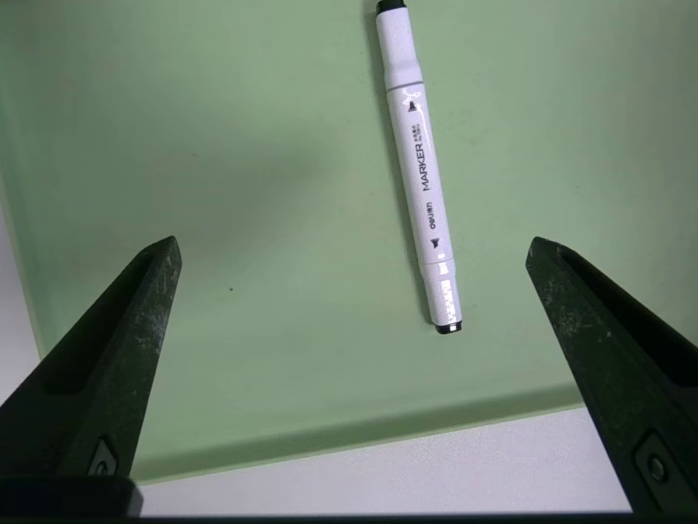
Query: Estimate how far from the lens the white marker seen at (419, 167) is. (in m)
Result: 0.213 metres
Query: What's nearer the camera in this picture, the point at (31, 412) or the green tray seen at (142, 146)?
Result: The point at (31, 412)
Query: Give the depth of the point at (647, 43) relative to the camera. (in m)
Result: 0.237 metres
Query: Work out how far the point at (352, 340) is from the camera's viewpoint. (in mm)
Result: 237 millimetres
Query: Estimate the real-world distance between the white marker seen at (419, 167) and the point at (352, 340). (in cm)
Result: 9.1 centimetres
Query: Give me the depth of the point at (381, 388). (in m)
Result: 0.244 metres
